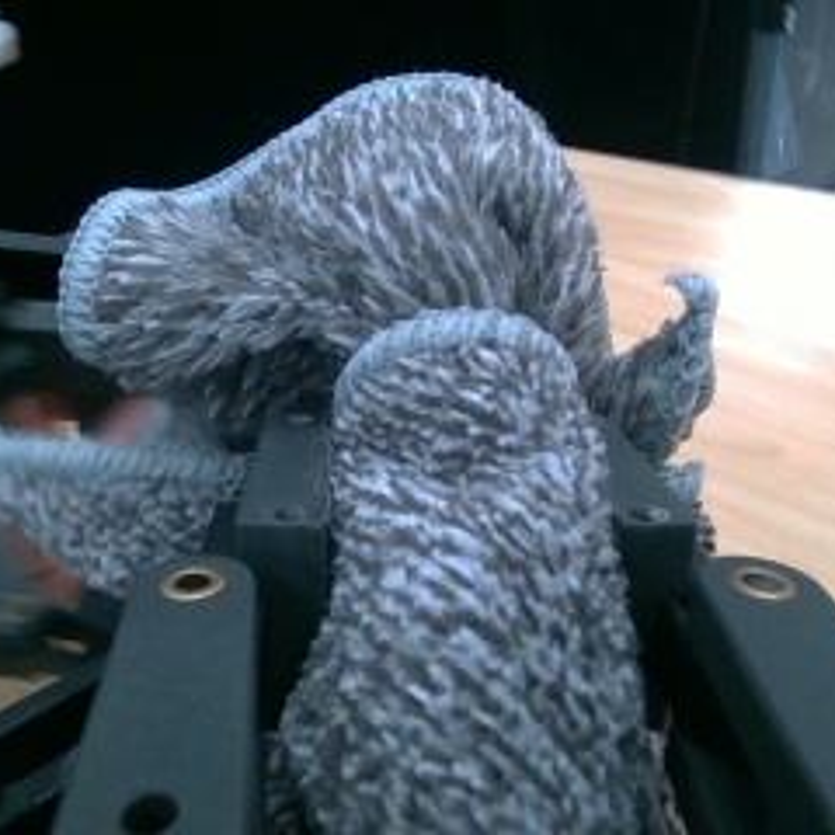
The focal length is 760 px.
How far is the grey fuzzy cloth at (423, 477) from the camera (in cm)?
8.7
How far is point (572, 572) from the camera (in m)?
0.07
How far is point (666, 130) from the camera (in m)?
1.30
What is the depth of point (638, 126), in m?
1.32
